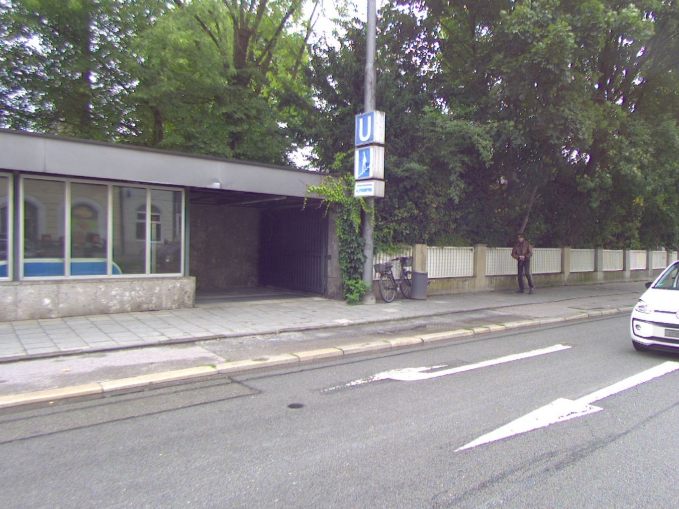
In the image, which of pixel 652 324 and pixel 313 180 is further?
pixel 313 180

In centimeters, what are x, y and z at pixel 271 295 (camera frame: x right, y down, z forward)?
(-175, 100, 1293)

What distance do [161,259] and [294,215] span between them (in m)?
3.86

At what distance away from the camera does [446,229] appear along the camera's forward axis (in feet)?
48.9

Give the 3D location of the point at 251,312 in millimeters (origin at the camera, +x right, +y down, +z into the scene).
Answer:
(-1788, 1145, 10265)

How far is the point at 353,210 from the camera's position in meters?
12.0

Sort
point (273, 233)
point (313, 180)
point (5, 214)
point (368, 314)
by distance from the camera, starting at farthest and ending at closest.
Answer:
point (273, 233) > point (313, 180) > point (368, 314) > point (5, 214)

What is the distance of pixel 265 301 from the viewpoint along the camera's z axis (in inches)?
456

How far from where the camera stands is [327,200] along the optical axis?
469 inches

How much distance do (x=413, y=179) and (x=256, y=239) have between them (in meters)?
5.47

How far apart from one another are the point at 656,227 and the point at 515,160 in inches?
624

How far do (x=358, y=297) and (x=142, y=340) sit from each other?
215 inches

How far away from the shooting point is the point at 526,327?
32.7ft

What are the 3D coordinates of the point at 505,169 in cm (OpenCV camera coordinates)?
(591, -293, 1721)

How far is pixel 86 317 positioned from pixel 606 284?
1822 cm

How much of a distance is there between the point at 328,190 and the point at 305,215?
1.94 meters

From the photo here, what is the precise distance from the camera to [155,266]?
1195 centimetres

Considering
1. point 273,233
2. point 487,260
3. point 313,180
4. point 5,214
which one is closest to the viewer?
point 5,214

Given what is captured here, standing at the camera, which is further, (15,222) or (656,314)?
(15,222)

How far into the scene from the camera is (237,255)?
15.3m

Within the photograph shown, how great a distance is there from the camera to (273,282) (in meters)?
14.7

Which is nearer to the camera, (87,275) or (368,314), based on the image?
(87,275)

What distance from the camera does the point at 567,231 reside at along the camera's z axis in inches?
748
